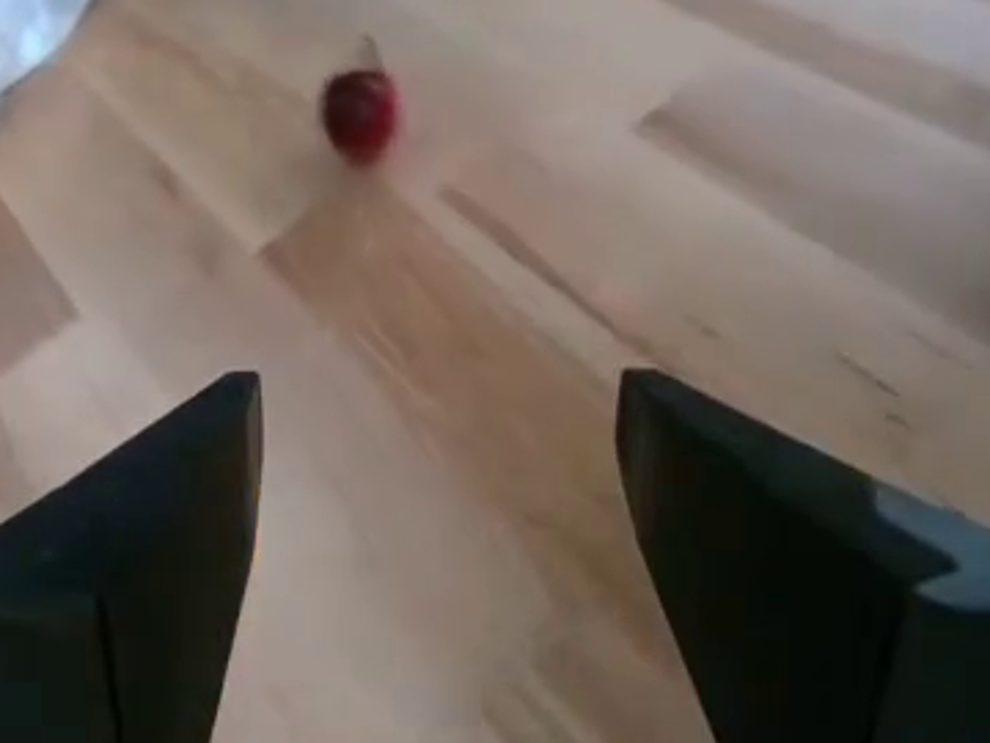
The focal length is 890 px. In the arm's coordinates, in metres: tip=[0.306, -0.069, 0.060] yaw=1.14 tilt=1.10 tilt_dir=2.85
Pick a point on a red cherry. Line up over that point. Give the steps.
Red cherry: at (358, 105)
Where the gripper would land: (531, 607)
Offset right in the picture: about -0.026 m
Offset up in the picture: about 0.121 m
Picture right, in the arm's axes = (cos(yaw), sin(yaw)) = (cos(1.14), sin(1.14)) = (0.418, 0.909)
Picture up, in the arm's axes = (-sin(yaw), cos(yaw)) = (-0.909, 0.418)
Move = offset right * picture right + offset up * picture up = -0.026 * (0.418, 0.909) + 0.121 * (-0.909, 0.418) = (-0.121, 0.027) m
Target = tip + move = (0.306, -0.069) + (-0.121, 0.027) = (0.185, -0.042) m
Distance to move = sqrt((-0.121)^2 + 0.027^2) = 0.124 m
Lined up before moving (within 0.02 m)? 0.124 >= 0.02, so no
